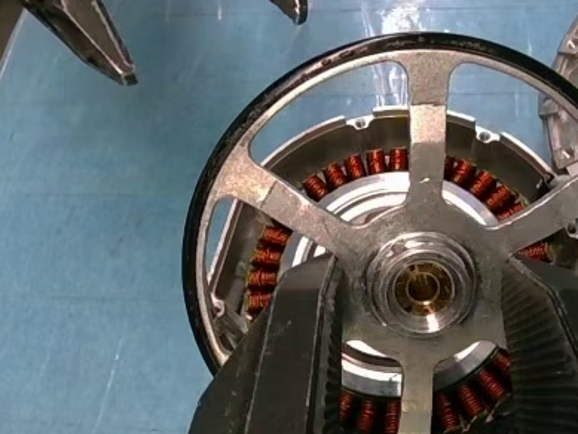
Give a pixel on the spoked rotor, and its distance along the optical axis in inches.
(419, 293), 3.8in
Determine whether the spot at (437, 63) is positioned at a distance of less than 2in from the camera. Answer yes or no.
No.
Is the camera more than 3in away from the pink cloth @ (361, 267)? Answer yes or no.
There isn't a pink cloth in this view.
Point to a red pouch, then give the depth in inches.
This photo doesn't show any red pouch.
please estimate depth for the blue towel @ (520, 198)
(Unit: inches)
I don't see a blue towel.
